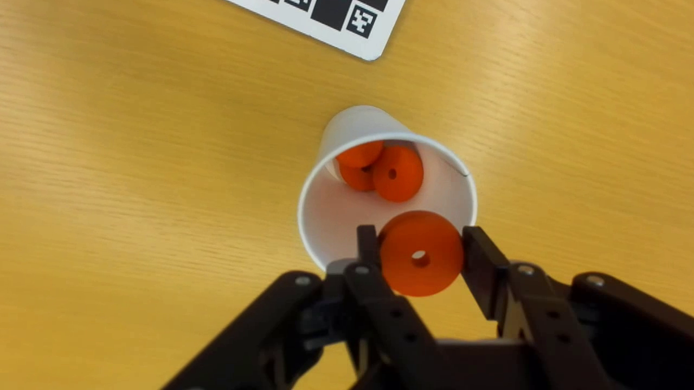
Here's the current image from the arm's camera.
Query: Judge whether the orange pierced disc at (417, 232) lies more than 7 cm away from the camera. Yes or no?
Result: yes
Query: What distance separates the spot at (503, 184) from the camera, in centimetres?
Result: Roughly 31.8 cm.
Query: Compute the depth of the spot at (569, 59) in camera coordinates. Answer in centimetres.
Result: Approximately 27.6 cm.
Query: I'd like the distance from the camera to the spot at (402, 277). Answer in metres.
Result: The spot at (402, 277) sits about 0.166 m away.
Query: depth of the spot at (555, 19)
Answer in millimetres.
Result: Depth: 263 mm.
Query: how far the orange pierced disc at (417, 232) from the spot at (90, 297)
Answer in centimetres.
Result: I get 30.7 cm.
